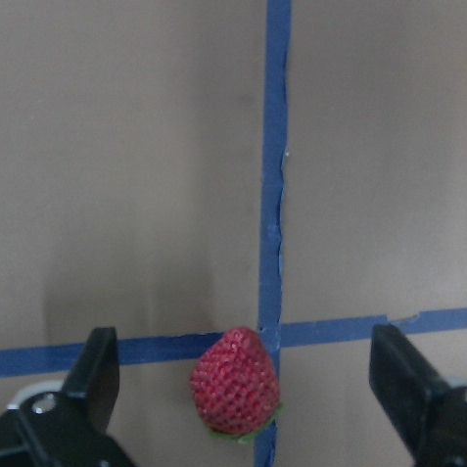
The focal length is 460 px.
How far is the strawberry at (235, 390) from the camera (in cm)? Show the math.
Actual span ≈ 3.3 cm
Edge pixels: (219, 340), (251, 436)
Apparent span = √((251 - 219)² + (436 - 340)²) = 101 px
Distance = focal length · actual span / apparent span = 460 · 3.3 / 101 = 15.0 cm
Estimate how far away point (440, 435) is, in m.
0.086
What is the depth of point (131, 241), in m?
0.159
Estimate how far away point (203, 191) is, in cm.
16.4
